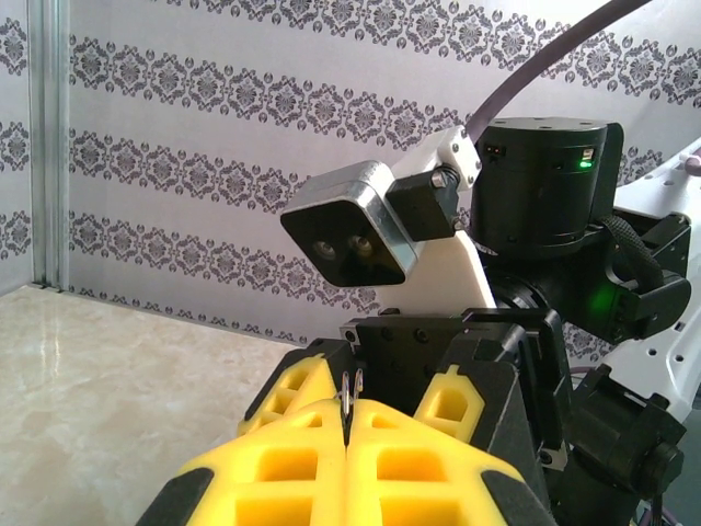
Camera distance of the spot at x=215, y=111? 64.5 centimeters
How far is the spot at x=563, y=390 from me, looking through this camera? 14.7 centimeters
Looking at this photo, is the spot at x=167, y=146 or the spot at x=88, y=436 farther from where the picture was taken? the spot at x=167, y=146
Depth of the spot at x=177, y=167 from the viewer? 67.4 centimeters
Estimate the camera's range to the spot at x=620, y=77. 58.6 centimeters
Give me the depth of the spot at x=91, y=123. 66.5 centimeters
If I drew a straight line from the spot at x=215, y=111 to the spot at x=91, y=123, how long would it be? 20.2 centimeters
